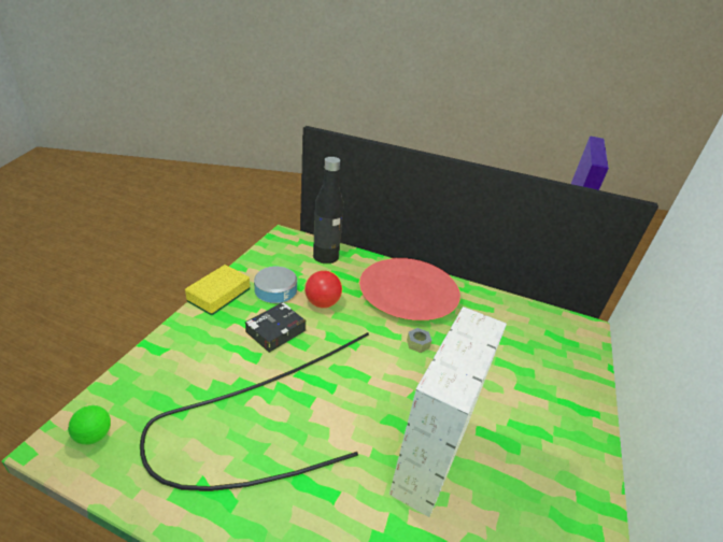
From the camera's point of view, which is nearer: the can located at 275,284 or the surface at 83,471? surface at 83,471
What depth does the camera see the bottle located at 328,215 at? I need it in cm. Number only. 94.1
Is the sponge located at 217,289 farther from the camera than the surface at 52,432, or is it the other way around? sponge located at 217,289
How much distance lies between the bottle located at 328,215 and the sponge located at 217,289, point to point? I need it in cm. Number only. 26.8
